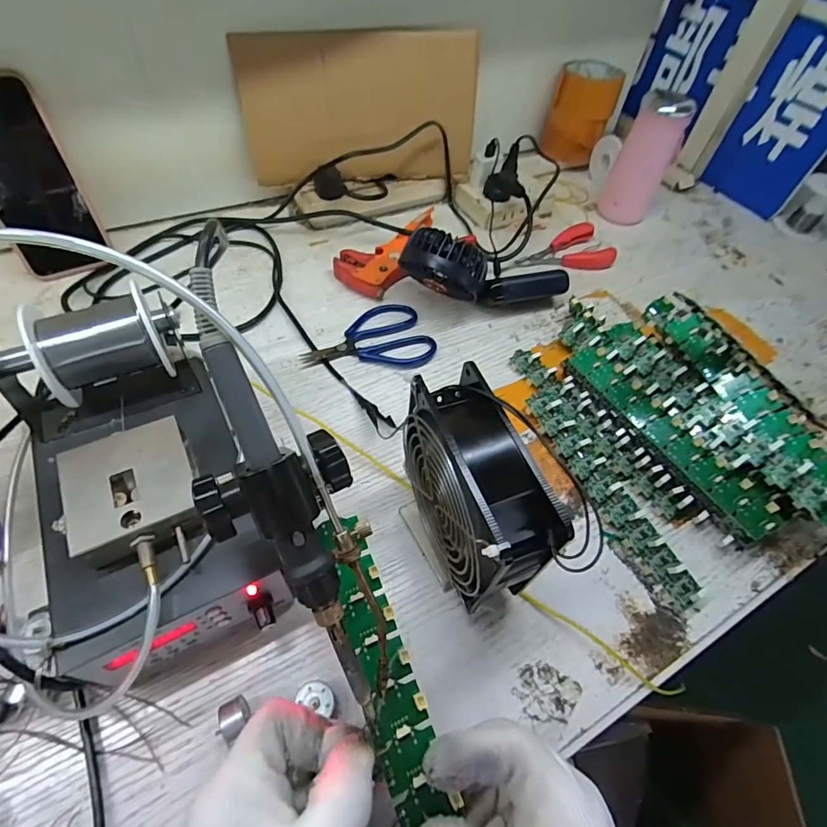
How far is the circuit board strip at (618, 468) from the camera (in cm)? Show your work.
Edge pixels: (512, 360), (699, 588)
Actual size parallel to the image plane ≈ 25.3 cm
Apparent size = √((699 - 512)² + (588 - 360)²) = 295 px
Focal length ≈ 460 px
Depth = focal length × actual size / apparent size = 460 × 25.3 / 295 = 39.5 cm
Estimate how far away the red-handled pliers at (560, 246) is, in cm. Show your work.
Edge pixels: (515, 262), (614, 261)
Actual size parallel to the image plane ≈ 12.3 cm
Apparent size = √((614 - 515)² + (262 - 261)²) = 99 px
Depth = focal length × actual size / apparent size = 460 × 12.3 / 99 = 57.2 cm
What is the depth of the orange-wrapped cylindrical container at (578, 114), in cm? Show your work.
Edge pixels: (598, 61), (563, 166)
Actual size parallel to the image plane ≈ 16.4 cm
Apparent size = √((598 - 563)² + (166 - 61)²) = 111 px
Depth = focal length × actual size / apparent size = 460 × 16.4 / 111 = 68.0 cm
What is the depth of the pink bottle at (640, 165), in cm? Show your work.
Edge pixels: (675, 93), (614, 223)
Actual size parallel to the image plane ≈ 18.7 cm
Apparent size = √((675 - 614)² + (223 - 93)²) = 144 px
Depth = focal length × actual size / apparent size = 460 × 18.7 / 144 = 59.7 cm
